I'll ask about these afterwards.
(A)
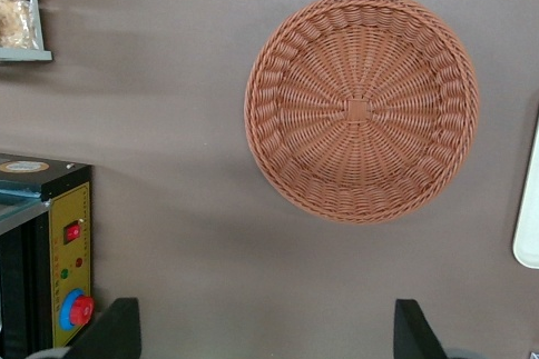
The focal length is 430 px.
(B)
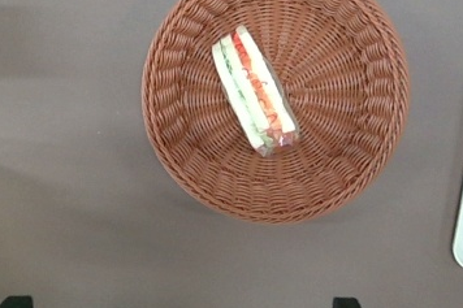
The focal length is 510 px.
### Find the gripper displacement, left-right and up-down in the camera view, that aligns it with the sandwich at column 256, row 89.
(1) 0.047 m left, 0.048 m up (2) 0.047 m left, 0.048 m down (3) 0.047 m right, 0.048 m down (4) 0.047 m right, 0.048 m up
4

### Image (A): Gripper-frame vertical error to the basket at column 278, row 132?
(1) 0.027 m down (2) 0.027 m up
2

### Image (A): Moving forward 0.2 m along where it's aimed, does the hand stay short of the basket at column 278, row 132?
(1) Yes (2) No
1

